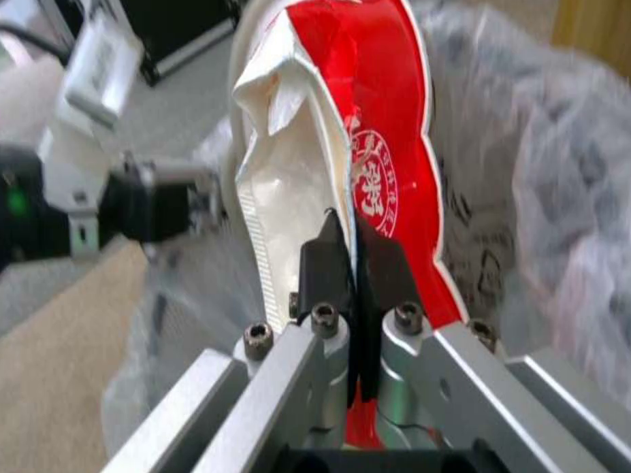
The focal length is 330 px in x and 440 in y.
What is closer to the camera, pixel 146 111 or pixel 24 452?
pixel 24 452

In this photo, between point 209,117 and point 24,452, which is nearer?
point 24,452

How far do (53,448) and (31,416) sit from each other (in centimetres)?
8.9

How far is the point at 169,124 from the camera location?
3.748 feet

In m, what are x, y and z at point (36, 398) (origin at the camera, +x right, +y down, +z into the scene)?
(-0.511, 0.223, 0.603)

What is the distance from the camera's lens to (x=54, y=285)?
30.96 inches

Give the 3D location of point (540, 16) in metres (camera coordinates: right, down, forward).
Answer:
(0.639, -0.469, 0.926)

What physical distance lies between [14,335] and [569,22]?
1.10 m

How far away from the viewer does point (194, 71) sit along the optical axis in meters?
1.37

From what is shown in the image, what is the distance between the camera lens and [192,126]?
109.3 cm

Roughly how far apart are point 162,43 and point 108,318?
0.96m

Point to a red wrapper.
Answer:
[386, 145]

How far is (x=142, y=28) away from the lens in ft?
4.12

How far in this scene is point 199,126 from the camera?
3.546 feet

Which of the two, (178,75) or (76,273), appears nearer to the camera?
(76,273)

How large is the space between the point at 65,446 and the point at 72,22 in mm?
1570

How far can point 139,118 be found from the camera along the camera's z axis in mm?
1236

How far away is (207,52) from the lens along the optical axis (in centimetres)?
143.1
